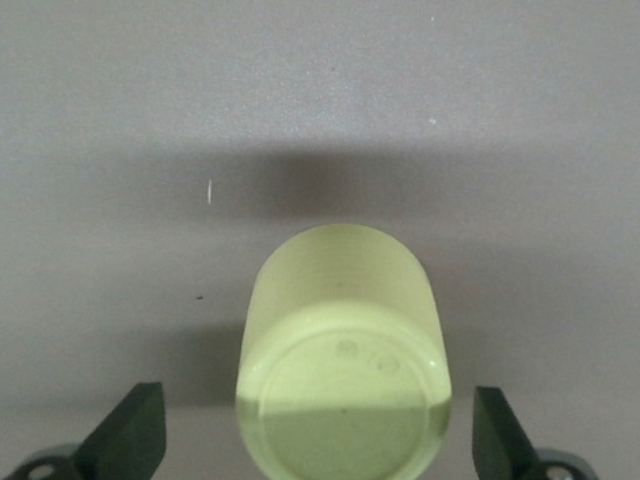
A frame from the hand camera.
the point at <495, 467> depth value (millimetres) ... 124
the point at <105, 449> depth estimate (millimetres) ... 123
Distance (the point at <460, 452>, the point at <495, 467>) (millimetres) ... 110
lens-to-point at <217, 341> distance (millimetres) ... 220
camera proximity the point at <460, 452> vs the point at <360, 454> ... point at <360, 454>
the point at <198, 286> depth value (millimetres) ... 217
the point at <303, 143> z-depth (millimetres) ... 206
